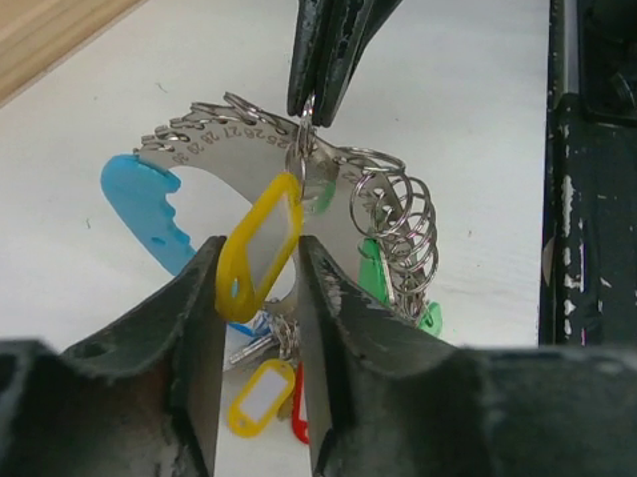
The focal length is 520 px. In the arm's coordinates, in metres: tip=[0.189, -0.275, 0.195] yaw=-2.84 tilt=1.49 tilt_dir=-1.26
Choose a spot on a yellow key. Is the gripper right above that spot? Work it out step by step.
Yellow key: pixel (256, 252)
Spot straight below the gripper: (314, 393)
Offset right in the image ≈ 0.002 m
Offset up in the image ≈ -0.012 m (measured in the arm's xy plane; from this camera angle, the point appears above the landing spot)
Image right, in the arm's axes = (cos(yaw), sin(yaw)) = (cos(-2.84), sin(-2.84)) = (-0.955, -0.297)
Image up, in the arm's axes = (-sin(yaw), cos(yaw)) = (0.297, -0.955)
Move = offset right × image right + offset up × image up = 0.002 × (-0.955, -0.297) + (-0.012) × (0.297, -0.955) = (-0.005, 0.011) m
New position = tip + move = (0.189, -0.275) + (-0.005, 0.011) = (0.184, -0.264) m
Length of the move = √((-0.005)² + 0.011²) = 0.012 m
Lined up (within 0.02 m)? 0.012 < 0.02, so yes
